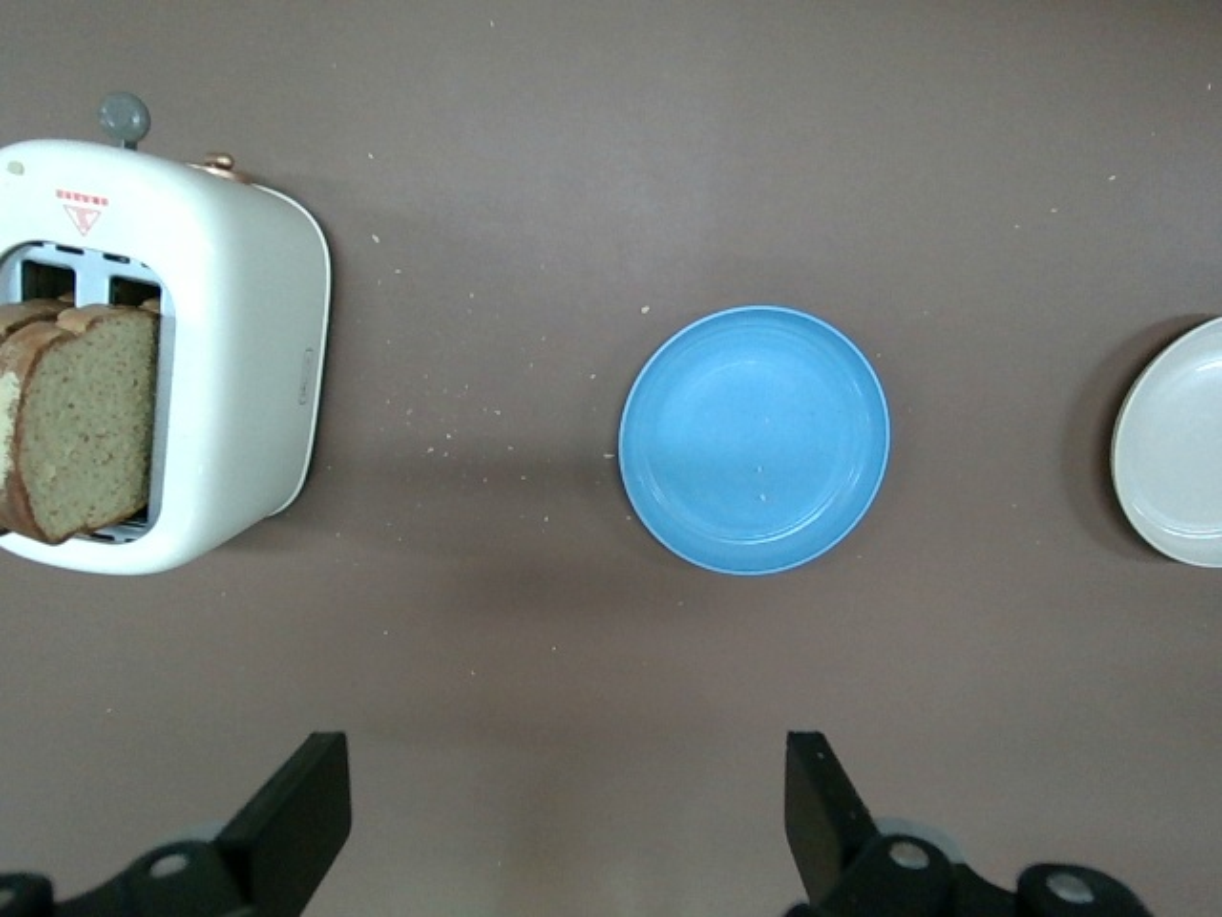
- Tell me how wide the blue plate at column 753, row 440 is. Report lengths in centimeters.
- 19.8cm
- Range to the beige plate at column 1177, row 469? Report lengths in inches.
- 22.4in
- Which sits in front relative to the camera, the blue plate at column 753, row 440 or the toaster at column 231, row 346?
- The toaster
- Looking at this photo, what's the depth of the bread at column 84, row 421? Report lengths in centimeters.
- 34.3cm
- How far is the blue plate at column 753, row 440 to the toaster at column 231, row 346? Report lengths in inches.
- 13.7in
